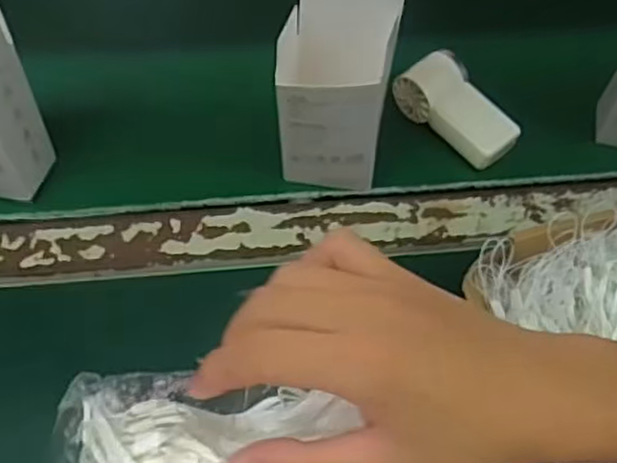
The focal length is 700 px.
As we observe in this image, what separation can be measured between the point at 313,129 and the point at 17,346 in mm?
222

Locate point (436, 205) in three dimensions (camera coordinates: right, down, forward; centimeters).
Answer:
(8.9, -1.8, 47.4)

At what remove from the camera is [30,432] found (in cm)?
41.0

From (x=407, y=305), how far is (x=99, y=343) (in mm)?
230

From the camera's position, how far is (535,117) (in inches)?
33.03

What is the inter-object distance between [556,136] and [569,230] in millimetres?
443

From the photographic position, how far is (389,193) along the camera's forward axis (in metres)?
0.491

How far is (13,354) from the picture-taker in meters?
0.427

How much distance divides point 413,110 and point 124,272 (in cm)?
23.5

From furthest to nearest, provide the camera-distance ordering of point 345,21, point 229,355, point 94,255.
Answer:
point 94,255, point 345,21, point 229,355

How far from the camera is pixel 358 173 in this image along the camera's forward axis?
47.4 cm

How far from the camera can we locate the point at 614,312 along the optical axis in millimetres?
395

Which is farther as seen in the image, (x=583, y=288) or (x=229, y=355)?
(x=583, y=288)

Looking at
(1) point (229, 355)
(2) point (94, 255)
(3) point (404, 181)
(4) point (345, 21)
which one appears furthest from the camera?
(3) point (404, 181)

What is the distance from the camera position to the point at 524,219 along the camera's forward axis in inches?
18.39

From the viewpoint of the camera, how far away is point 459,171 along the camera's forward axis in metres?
0.516

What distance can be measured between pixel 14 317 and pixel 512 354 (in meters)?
0.305

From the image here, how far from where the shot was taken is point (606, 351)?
28.2cm

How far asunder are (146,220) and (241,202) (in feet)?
0.212

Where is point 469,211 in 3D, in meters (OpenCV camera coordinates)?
(0.111, -0.013, 0.471)

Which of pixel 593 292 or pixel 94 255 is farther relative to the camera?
pixel 94 255

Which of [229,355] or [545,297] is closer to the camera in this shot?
[229,355]

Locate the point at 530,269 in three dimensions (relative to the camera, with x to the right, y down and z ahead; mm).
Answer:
(138, 23, 421)
